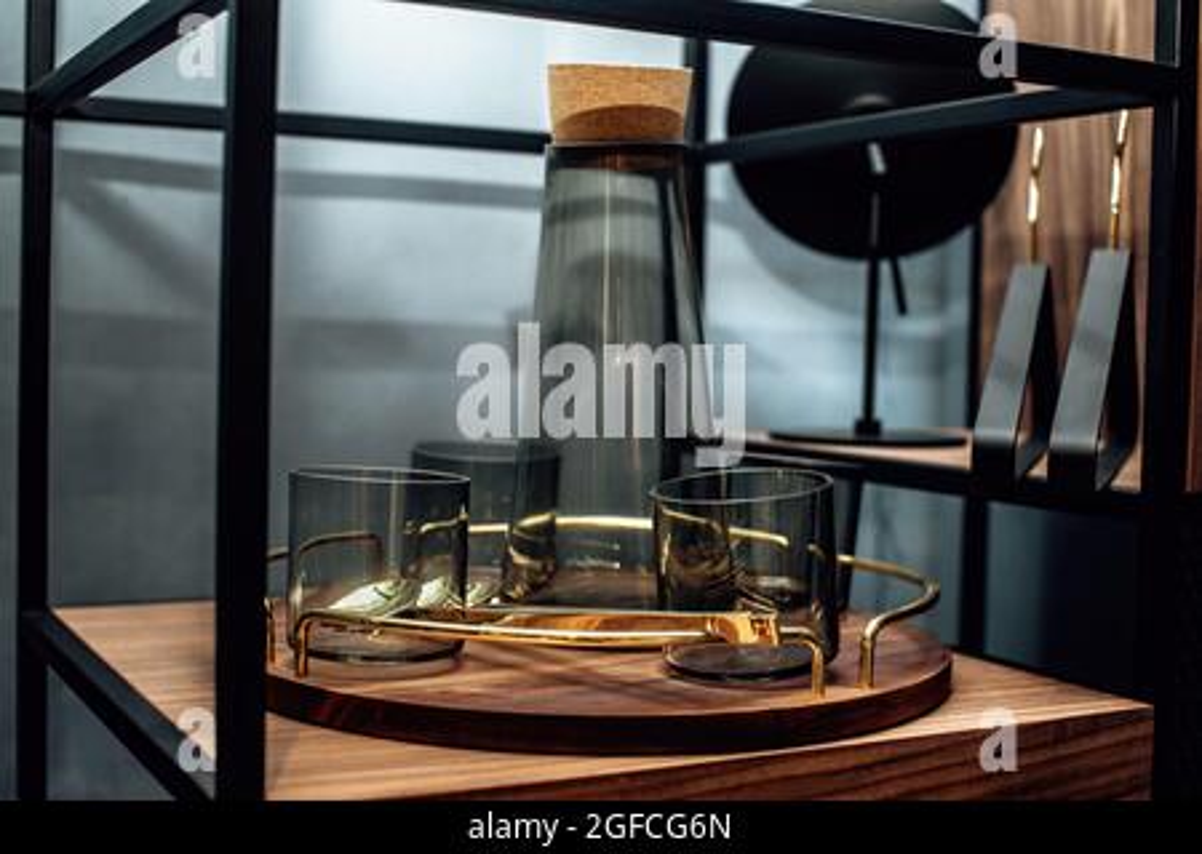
The depth of the cork stopper is 119 cm.
The camera depth at the spot at pixel [343, 278] is 146 cm.
The smoked glass tumbler at pixel [749, 564] sits 109 cm from the camera.
The range from the camera to the glass carafe is 120 cm.
Seen from the camera, the spot at pixel [962, 193] lies at a depth of 149 cm.
The spot at pixel [837, 209] is at a depth of 154 cm.
The spot at pixel [952, 190] is at a depth of 149 cm.
